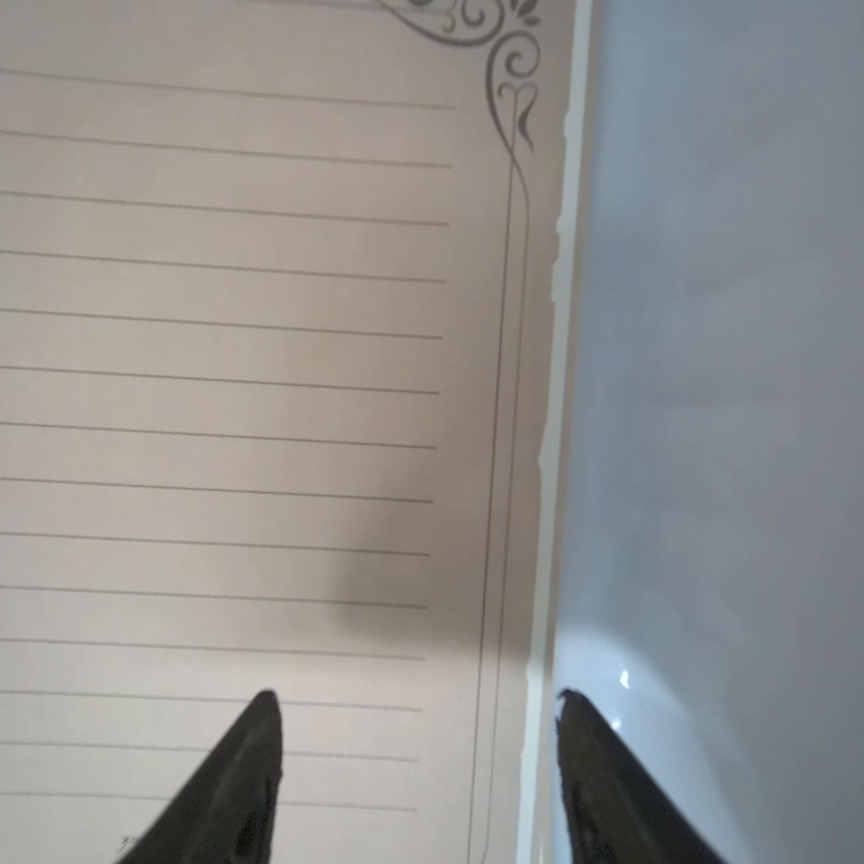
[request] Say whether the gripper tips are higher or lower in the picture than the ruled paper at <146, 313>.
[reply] Lower.
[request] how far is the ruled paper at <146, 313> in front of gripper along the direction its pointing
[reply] About 0.05 m.
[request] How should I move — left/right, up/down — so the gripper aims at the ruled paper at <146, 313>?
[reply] Left 0.06 m / up 0.06 m.
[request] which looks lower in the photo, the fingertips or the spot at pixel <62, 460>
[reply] The fingertips.
